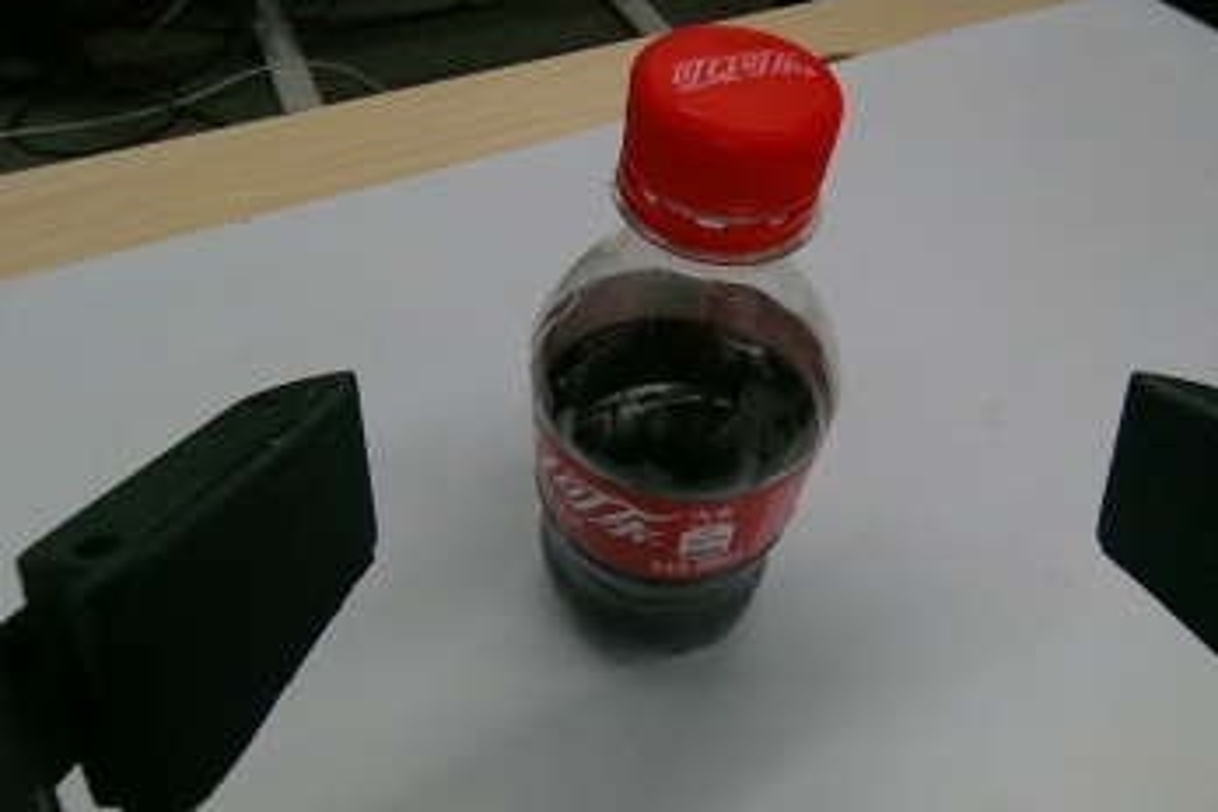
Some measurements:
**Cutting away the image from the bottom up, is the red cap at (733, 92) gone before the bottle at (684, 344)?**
No.

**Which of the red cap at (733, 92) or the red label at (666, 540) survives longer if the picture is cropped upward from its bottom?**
The red cap.

